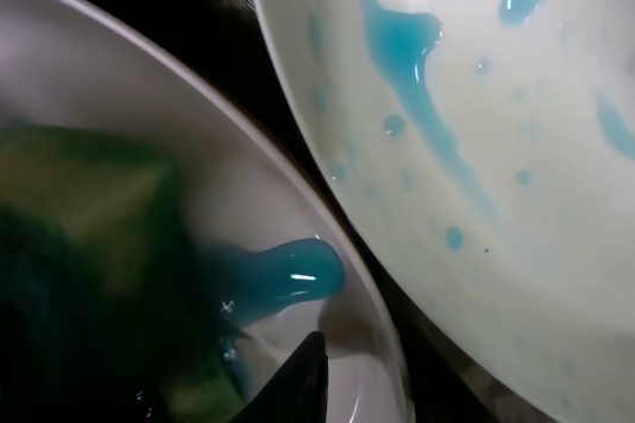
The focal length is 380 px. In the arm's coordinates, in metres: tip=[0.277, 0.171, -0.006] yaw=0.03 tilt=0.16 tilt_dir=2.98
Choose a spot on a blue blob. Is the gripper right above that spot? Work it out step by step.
Blue blob: at (282, 273)
Where the gripper would land: (368, 342)
Offset right in the picture ~ -0.023 m
Offset up in the picture ~ 0.016 m
Picture right, in the arm's axes = (cos(yaw), sin(yaw)) = (cos(0.03), sin(0.03)) = (1.000, 0.030)
Picture up, in the arm's axes = (-sin(yaw), cos(yaw)) = (-0.030, 1.000)
Move = offset right * picture right + offset up * picture up = -0.023 * (1.000, 0.030) + 0.016 * (-0.030, 1.000) = (-0.023, 0.015) m
Target = tip + move = (0.277, 0.171) + (-0.023, 0.015) = (0.254, 0.186) m
Length of the move = sqrt((-0.023)**2 + 0.015**2) = 0.027 m
Lined up (within 0.02 m)? 0.027 >= 0.02, so no
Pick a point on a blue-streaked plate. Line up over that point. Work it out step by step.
Blue-streaked plate: at (559, 176)
Where the gripper would land: (368, 342)
Offset right in the picture ~ 0.038 m
Offset up in the picture ~ 0.045 m
Picture right, in the arm's axes = (cos(yaw), sin(yaw)) = (cos(0.03), sin(0.03)) = (1.000, 0.030)
Picture up, in the arm's axes = (-sin(yaw), cos(yaw)) = (-0.030, 1.000)
Move = offset right * picture right + offset up * picture up = 0.038 * (1.000, 0.030) + 0.045 * (-0.030, 1.000) = (0.037, 0.046) m
Target = tip + move = (0.277, 0.171) + (0.037, 0.046) = (0.314, 0.217) m
Length of the move = sqrt(0.037**2 + 0.046**2) = 0.059 m
Already lined up (within 0.02 m)? 0.059 >= 0.02, so no
